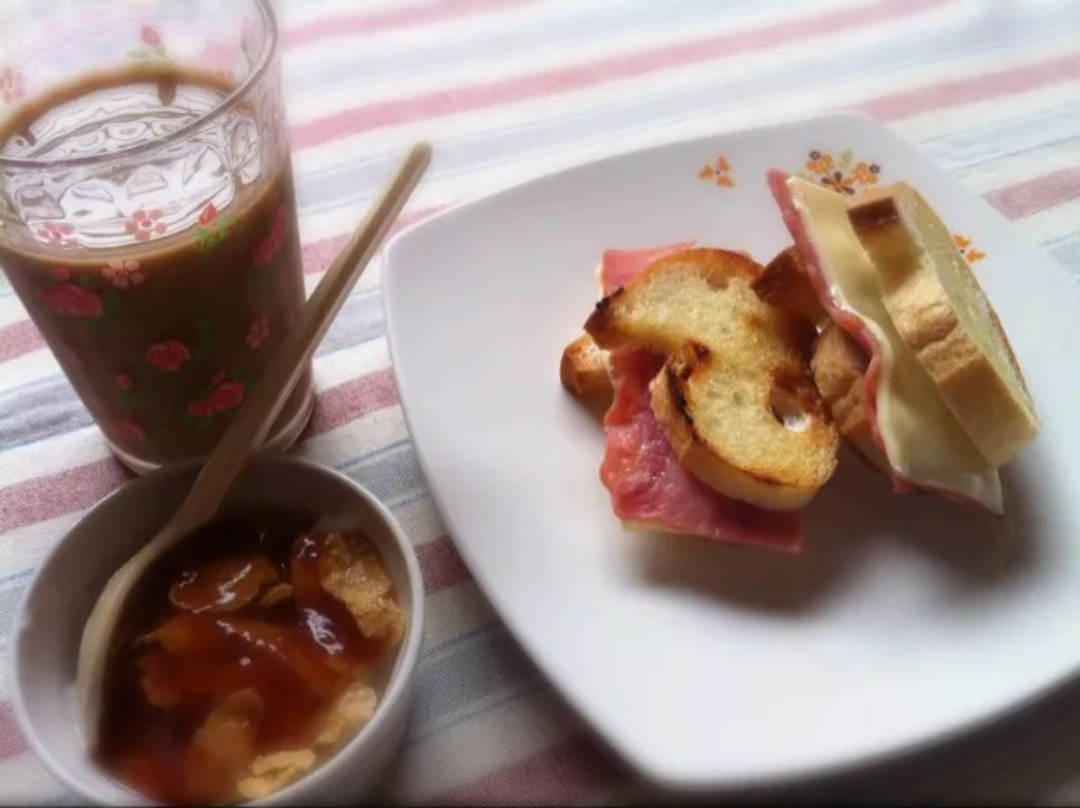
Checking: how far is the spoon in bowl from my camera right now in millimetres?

401 mm

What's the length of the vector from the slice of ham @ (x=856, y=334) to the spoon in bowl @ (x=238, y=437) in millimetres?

156 mm

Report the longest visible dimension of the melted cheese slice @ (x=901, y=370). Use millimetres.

98 mm

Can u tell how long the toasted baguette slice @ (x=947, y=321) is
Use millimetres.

72 mm

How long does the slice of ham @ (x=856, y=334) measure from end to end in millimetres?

91 mm

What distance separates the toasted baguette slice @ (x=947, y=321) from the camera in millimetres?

423 mm

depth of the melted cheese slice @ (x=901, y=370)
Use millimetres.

428 mm

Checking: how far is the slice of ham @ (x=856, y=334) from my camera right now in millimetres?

428 mm

